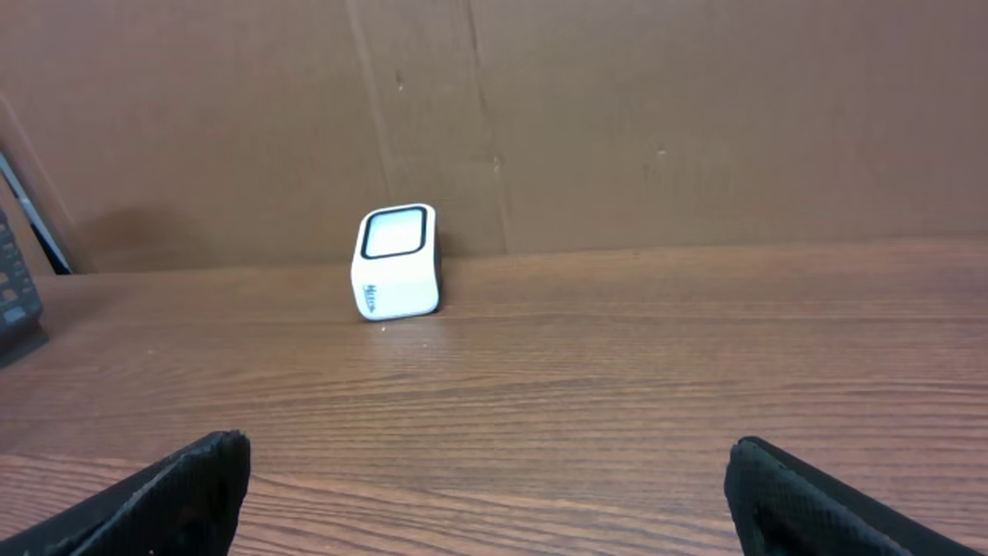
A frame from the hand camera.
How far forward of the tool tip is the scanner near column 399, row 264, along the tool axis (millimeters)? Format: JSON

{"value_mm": 403}

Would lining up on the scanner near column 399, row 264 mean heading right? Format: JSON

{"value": false}

